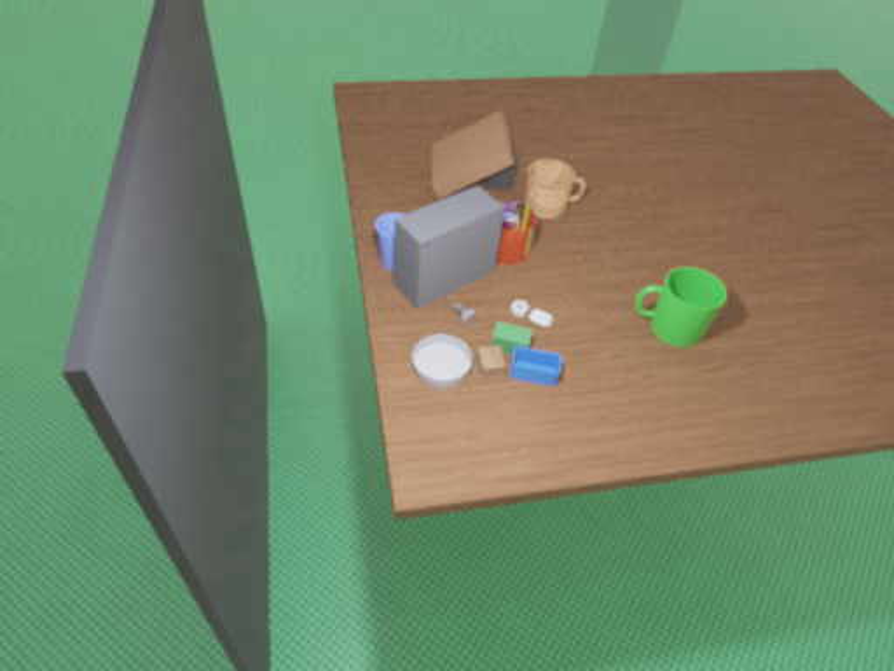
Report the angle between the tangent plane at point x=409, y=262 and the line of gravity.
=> 0 deg.
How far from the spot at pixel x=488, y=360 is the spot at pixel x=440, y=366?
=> 77 mm.
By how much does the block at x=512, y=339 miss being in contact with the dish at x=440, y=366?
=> 45 mm.
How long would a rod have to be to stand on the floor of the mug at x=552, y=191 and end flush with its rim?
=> 76 mm.
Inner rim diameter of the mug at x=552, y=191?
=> 91 mm.
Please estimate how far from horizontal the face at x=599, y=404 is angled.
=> 0 deg.
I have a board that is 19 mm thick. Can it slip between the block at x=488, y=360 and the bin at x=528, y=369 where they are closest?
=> No.
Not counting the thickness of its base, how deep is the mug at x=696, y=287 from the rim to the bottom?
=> 97 mm.
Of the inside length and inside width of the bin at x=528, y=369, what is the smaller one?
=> 37 mm.
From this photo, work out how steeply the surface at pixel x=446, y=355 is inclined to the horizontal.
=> 1 deg.
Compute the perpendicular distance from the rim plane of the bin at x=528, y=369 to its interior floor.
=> 32 mm.
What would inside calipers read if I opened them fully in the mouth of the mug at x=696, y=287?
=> 95 mm.
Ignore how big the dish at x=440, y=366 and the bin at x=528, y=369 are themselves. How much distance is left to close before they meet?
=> 65 mm.
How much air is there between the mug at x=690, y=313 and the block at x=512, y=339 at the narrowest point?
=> 194 mm.
